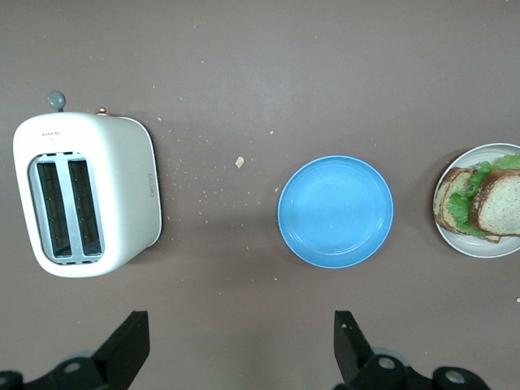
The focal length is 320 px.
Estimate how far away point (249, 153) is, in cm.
55.2
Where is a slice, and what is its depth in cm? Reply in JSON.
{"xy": [496, 205], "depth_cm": 47.1}
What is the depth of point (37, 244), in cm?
41.7
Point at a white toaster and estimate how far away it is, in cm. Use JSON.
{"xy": [85, 166], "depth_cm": 42.8}
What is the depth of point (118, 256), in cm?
42.4
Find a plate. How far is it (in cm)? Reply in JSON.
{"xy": [335, 205], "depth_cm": 55.7}
